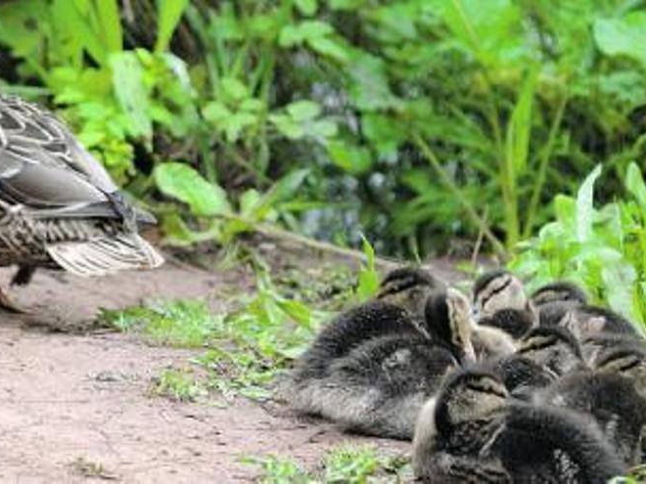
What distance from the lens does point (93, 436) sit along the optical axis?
1220cm

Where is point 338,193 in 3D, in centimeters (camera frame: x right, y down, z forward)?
(9, -28, 2225)

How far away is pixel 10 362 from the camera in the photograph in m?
14.2

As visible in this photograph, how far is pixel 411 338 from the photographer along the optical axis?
12753 millimetres

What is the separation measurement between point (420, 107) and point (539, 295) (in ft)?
21.6

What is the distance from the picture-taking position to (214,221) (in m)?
19.6

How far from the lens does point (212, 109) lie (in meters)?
20.1

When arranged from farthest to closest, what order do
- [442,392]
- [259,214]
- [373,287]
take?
[259,214] → [373,287] → [442,392]

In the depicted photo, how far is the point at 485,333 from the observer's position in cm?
1320

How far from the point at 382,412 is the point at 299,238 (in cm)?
682

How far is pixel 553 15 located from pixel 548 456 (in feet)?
34.3

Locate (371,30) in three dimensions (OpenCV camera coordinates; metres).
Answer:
(0.27, -1.20, 22.14)

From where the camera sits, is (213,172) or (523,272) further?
(213,172)

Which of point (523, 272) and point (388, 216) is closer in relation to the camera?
point (523, 272)

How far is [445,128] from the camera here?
21.2 meters

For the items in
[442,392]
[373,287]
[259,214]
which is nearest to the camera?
[442,392]

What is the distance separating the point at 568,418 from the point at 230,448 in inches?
71.6

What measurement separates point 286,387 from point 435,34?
8.71 meters

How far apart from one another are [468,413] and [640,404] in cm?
77

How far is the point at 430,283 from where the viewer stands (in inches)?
563

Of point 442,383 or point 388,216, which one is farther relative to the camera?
point 388,216

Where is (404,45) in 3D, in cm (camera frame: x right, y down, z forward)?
(46, -110, 2182)

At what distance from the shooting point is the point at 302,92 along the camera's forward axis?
22.2 metres
